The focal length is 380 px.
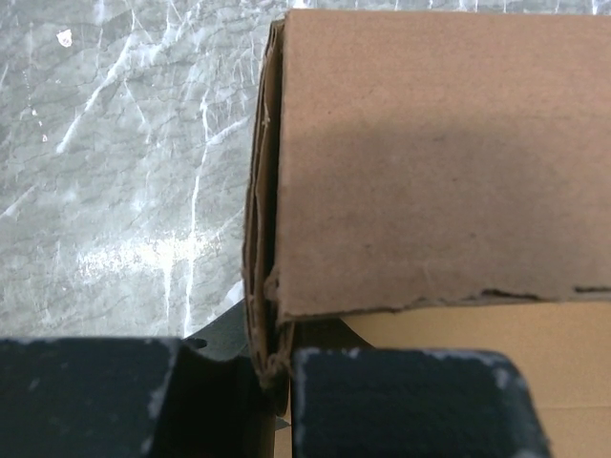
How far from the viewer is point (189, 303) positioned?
0.215 m

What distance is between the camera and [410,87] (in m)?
0.079

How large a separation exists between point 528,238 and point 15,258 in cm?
23.9

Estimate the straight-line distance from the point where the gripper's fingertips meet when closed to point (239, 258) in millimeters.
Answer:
80

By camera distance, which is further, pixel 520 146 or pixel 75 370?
pixel 520 146

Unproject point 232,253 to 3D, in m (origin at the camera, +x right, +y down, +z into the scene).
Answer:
(-0.042, 0.013, 0.222)

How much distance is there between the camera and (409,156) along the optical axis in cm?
7.4

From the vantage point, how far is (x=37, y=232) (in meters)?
0.204

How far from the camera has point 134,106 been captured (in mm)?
220

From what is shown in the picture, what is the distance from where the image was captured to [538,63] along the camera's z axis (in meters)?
0.081

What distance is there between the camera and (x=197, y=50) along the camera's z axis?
0.754 ft

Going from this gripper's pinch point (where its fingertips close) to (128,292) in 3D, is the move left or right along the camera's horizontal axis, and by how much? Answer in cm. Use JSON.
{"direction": "left", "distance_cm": 9.3}

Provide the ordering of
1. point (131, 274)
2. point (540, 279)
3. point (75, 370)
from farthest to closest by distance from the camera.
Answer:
point (131, 274), point (540, 279), point (75, 370)

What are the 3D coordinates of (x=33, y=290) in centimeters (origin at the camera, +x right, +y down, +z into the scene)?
(-14.7, 3.2, 20.1)

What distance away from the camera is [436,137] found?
0.247ft

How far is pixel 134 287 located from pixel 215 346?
0.159m

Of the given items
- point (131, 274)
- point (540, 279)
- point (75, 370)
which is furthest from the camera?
point (131, 274)

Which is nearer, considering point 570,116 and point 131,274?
point 570,116

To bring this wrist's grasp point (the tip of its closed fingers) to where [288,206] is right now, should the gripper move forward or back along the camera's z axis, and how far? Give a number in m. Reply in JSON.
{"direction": "back", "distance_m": 0.078}

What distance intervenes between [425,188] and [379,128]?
1.6 cm

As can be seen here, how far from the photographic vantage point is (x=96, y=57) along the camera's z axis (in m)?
0.219

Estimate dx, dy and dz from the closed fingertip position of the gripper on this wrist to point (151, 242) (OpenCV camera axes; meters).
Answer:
(-0.082, -0.011, 0.065)

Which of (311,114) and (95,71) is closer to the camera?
(311,114)

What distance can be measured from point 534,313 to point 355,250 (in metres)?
0.201

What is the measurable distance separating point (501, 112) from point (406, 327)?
0.158 metres

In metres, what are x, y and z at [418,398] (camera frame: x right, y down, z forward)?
(0.010, 0.014, 0.031)

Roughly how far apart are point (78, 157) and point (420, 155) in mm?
207
